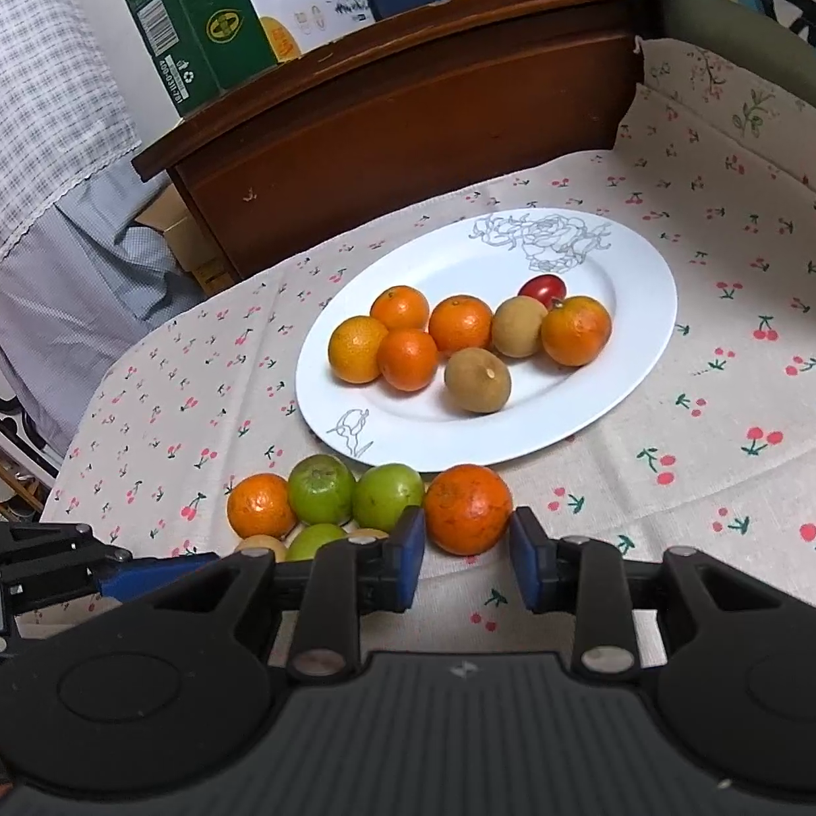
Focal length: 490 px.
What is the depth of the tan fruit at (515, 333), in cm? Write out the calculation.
Actual size ~ 2.9 cm
Opposite edges: (511, 356), (524, 296)
Size in the image = sqrt((524 - 511)**2 + (356 - 296)**2) = 61 px
Distance from the camera = focal length * actual size / size in the image = 490 * 2.9 / 61 = 23.3 cm
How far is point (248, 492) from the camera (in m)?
0.189
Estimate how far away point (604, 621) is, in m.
0.068
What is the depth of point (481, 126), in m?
0.362
